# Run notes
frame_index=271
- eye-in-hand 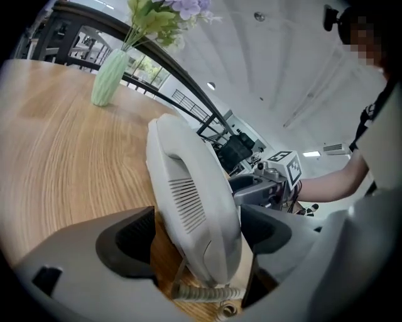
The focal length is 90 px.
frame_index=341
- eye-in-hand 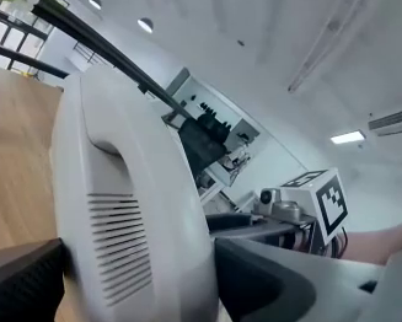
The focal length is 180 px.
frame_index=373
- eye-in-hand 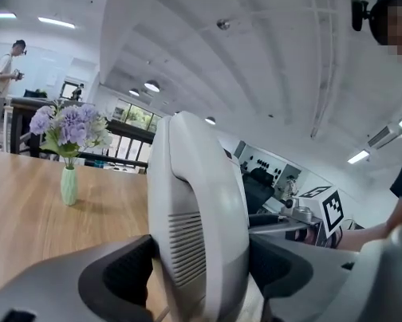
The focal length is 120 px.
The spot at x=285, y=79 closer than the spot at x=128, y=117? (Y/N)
Y
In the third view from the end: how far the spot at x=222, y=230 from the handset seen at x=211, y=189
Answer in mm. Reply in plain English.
Roughly 41 mm.
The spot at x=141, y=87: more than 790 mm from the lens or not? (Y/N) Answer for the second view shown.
Y
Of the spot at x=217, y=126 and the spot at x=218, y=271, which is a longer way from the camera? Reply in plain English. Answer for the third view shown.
The farther one is the spot at x=217, y=126.
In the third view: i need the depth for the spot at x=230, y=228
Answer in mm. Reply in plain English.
It's about 63 mm away.
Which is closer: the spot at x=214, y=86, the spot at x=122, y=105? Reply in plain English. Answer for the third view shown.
That would be the spot at x=214, y=86.
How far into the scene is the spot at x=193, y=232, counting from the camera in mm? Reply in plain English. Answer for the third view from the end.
About 89 mm from the camera.
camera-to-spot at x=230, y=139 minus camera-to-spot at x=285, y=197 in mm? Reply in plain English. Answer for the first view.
By about 1623 mm.
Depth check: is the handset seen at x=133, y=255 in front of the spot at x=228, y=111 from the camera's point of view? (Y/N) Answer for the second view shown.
Y
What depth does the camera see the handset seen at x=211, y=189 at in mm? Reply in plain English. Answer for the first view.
81 mm, roughly.
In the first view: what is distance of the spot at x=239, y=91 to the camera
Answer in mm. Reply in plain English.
It's about 4431 mm away.
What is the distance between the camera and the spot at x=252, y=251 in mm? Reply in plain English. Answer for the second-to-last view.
The spot at x=252, y=251 sits about 92 mm away.
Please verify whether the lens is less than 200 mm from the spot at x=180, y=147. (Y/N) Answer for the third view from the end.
Y
